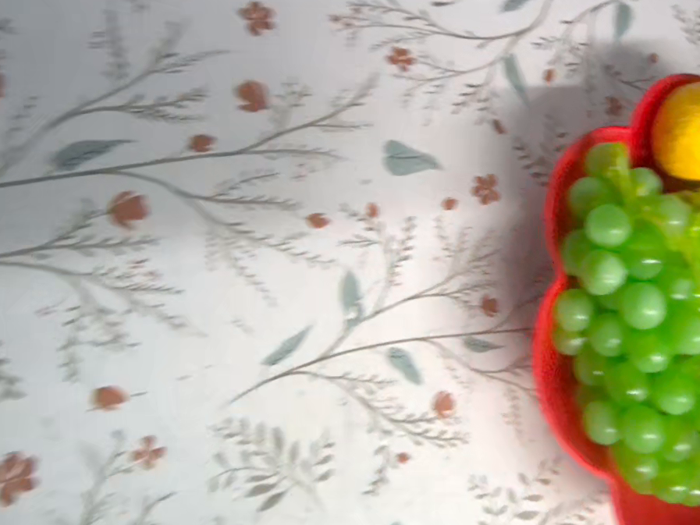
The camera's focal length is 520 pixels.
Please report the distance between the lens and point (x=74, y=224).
250 mm

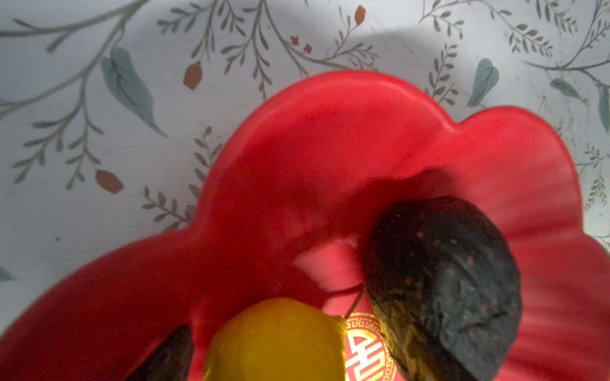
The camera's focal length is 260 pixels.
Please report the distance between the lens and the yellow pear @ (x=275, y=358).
80 mm

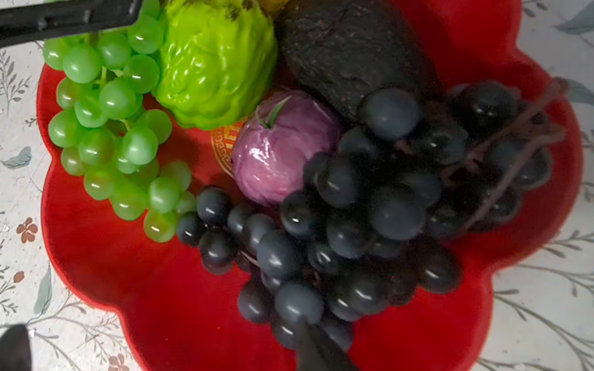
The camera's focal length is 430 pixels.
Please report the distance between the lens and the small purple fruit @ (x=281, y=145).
204 mm

